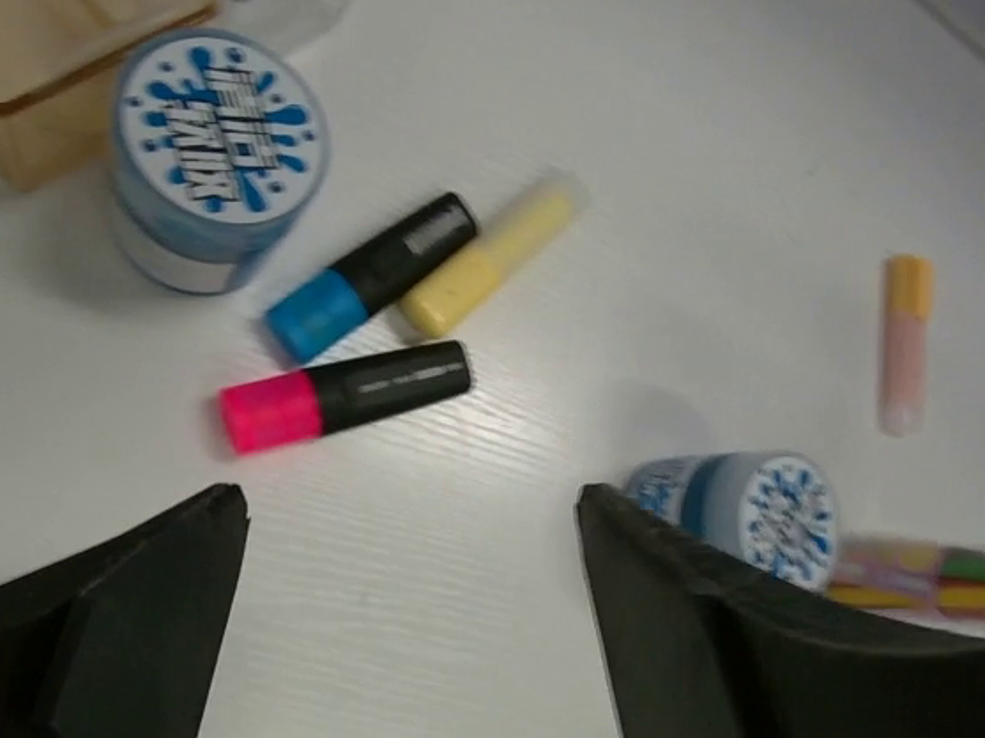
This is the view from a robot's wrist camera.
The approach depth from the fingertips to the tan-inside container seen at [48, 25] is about 7.4 in.
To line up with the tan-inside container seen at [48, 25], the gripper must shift left.
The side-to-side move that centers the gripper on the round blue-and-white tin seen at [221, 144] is 2.2 in left.
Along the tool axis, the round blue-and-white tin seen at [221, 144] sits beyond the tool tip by 4.3 in.
